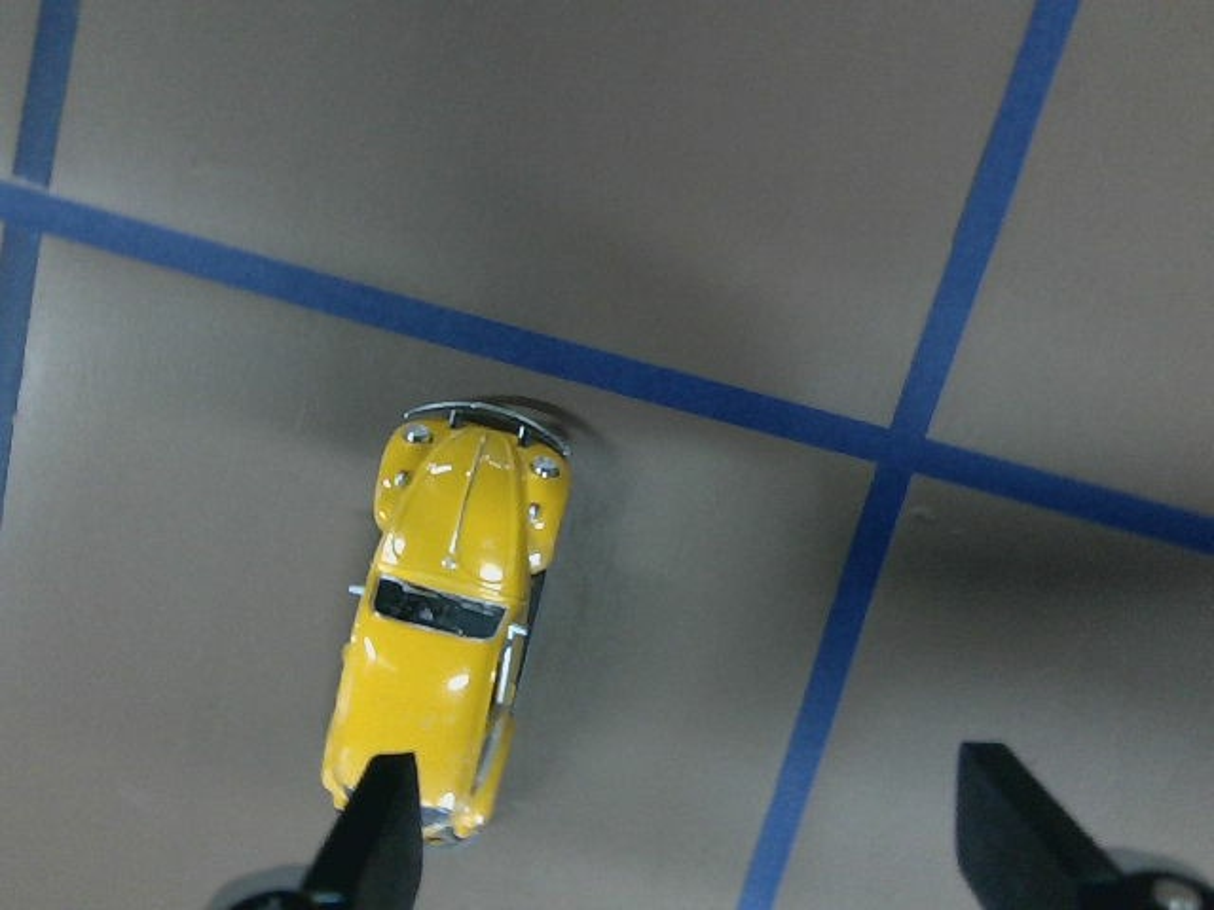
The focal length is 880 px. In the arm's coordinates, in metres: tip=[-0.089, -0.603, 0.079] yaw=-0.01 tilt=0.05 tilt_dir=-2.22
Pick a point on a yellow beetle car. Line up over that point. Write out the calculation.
Yellow beetle car: pixel (475, 474)
Spot straight below the gripper: (667, 615)
Offset right in the picture ≈ -0.047 m
Offset up in the picture ≈ 0.046 m
Picture right, in the arm's axes = (cos(yaw), sin(yaw)) = (cos(-0.01), sin(-0.01)) = (1.000, -0.010)
Picture up, in the arm's axes = (-sin(yaw), cos(yaw)) = (0.010, 1.000)
Move = offset right × picture right + offset up × picture up = -0.047 × (1.000, -0.010) + 0.046 × (0.010, 1.000) = (-0.047, 0.046) m
New position = tip + move = (-0.089, -0.603) + (-0.047, 0.046) = (-0.136, -0.557) m
Length of the move = √((-0.047)² + 0.046²) = 0.066 m
Lined up before moving (within 0.02 m)? 0.066 ≥ 0.02, so no
